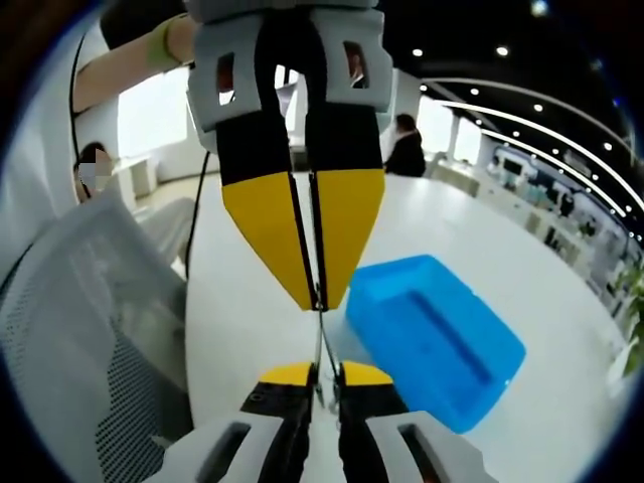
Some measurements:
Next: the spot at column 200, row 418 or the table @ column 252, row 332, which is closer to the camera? The spot at column 200, row 418.
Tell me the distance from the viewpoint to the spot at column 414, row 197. Roughly 634mm.
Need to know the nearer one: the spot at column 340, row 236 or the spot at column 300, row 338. The spot at column 340, row 236.
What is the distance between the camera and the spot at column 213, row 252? Roughly 290mm.
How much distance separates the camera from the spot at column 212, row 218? Roughly 381mm.
